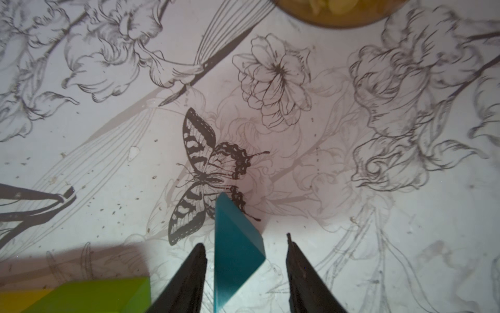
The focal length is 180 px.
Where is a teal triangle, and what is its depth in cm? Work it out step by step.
Pixel: (240, 253)
Edges: (214, 252), (265, 253)
Size in the image = √((265 − 214)² + (253 − 252)²) = 51 px
Actual size ≈ 2.7 cm
Distance = focal length × actual size / size in the image = 180 × 2.7 / 51 = 9.5 cm
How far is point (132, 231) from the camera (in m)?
0.128
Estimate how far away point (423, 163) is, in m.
0.124
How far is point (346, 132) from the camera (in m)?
0.126
